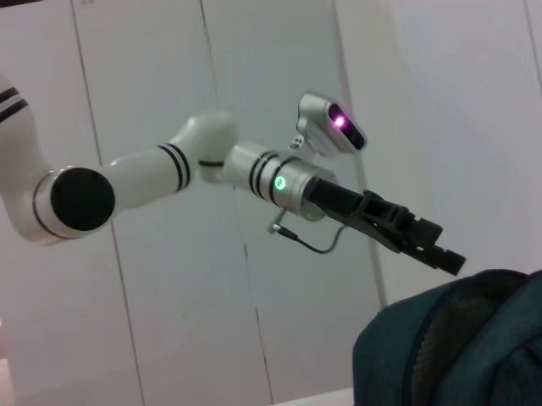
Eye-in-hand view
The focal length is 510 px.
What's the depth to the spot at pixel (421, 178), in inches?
43.0in
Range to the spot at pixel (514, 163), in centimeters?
77.5cm
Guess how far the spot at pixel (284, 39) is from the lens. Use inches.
60.3in
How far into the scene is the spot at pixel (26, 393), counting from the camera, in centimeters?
154.3cm
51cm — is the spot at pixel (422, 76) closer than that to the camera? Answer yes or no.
no
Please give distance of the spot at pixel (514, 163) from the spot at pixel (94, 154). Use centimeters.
118.8cm
